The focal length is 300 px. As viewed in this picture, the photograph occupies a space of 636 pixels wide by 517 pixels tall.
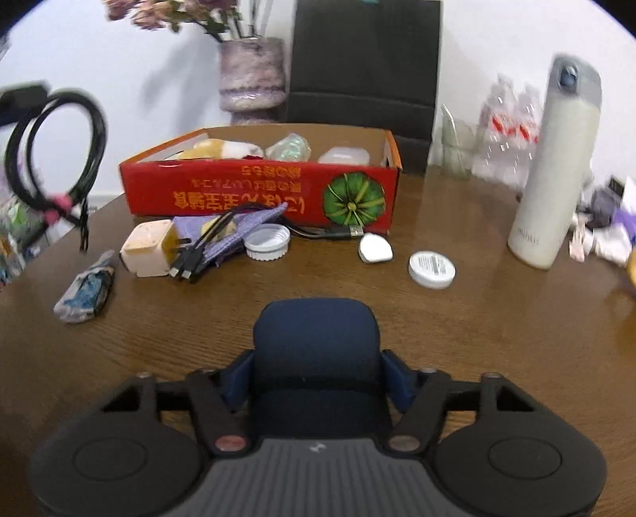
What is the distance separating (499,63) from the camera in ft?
1.174

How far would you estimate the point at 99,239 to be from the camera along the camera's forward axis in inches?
11.05

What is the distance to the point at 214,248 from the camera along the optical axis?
0.224 meters

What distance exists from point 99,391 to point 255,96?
0.499m

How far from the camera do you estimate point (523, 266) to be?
0.842 feet

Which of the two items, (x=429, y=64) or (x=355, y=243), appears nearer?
(x=355, y=243)

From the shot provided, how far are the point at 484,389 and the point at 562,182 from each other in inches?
9.99

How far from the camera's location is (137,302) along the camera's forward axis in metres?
0.201

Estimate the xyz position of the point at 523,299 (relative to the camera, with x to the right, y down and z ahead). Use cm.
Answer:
(18.0, 1.2, 21.6)

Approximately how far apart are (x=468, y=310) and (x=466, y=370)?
0.060 meters

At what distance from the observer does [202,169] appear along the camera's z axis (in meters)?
0.263

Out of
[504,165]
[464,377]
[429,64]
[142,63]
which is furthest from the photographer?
[142,63]

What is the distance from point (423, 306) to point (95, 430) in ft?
0.676

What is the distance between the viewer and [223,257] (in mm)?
240

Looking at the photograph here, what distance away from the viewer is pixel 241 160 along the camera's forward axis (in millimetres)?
256

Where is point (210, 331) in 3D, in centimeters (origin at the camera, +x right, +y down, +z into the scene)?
(-7.1, 3.0, 18.4)

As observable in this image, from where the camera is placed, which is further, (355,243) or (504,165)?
(504,165)

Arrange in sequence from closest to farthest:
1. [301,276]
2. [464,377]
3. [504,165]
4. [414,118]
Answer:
[464,377]
[301,276]
[414,118]
[504,165]

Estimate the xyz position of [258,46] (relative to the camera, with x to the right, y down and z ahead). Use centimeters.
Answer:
(-10.5, -40.8, 37.4)

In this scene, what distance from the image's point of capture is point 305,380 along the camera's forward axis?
110 millimetres

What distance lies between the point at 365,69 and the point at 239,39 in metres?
0.224

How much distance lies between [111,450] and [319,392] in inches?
3.05

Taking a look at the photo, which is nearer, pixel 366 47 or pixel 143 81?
pixel 366 47
